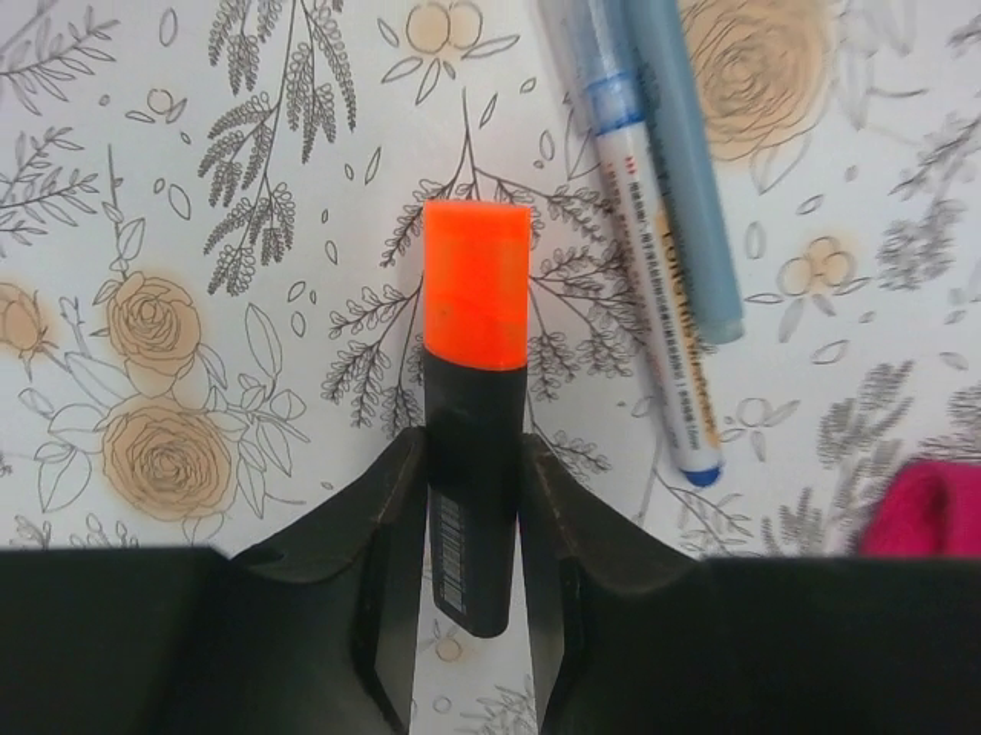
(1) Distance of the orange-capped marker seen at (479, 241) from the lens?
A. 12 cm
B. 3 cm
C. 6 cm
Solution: A
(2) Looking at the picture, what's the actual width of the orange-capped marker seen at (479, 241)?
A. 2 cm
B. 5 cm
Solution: A
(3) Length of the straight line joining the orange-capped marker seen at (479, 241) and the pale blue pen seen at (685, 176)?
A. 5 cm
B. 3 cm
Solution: A
